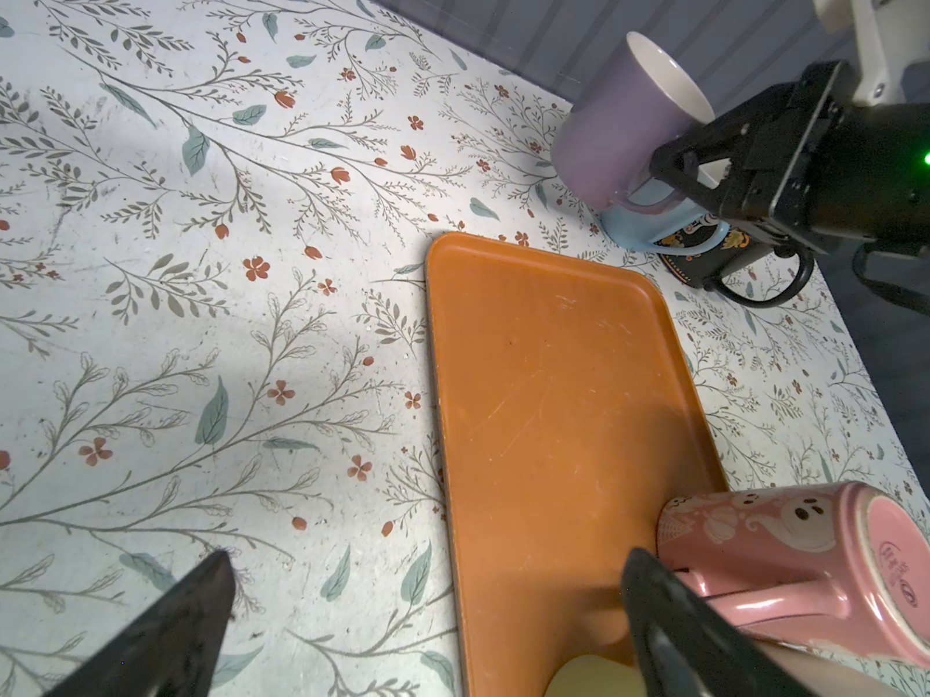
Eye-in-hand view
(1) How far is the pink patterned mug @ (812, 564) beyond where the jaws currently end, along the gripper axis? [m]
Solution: 0.078
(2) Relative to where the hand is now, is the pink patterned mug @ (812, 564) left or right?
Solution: right
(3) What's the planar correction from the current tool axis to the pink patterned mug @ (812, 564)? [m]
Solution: 0.212 right, 0.107 down
